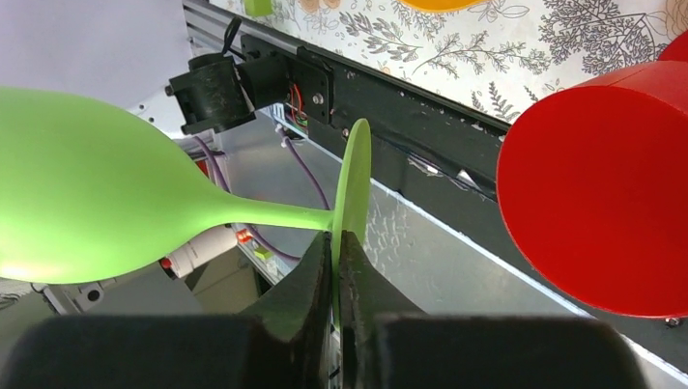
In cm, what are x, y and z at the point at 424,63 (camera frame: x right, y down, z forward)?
(7.4, -12.1, 38.3)

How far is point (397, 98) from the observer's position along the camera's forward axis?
1.396ft

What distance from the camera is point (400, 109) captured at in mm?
428

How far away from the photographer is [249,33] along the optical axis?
58.6 centimetres

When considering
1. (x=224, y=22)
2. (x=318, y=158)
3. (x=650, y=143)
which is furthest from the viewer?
(x=224, y=22)

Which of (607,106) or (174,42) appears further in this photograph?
(174,42)

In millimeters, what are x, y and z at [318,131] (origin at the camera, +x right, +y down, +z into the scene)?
(-34, -84, 555)

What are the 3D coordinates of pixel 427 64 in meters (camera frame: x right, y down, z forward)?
(0.076, -0.119, 0.381)

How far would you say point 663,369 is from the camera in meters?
0.33

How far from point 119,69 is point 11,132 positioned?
661 mm

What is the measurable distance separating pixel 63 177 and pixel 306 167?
0.48 meters

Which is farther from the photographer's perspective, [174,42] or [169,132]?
[174,42]

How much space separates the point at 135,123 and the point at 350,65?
1.134 feet

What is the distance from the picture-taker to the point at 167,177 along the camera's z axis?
0.488ft

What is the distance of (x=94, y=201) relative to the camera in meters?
0.14

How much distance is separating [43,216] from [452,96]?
0.32 m

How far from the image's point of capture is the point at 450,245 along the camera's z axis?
45.3 centimetres

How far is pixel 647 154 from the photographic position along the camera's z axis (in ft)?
0.43

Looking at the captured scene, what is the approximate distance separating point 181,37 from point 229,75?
1.187 ft

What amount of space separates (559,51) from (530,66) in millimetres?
23

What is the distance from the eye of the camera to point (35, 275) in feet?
0.49

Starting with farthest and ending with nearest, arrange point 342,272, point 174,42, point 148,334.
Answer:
1. point 174,42
2. point 342,272
3. point 148,334

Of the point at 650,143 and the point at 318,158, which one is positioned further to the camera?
the point at 318,158
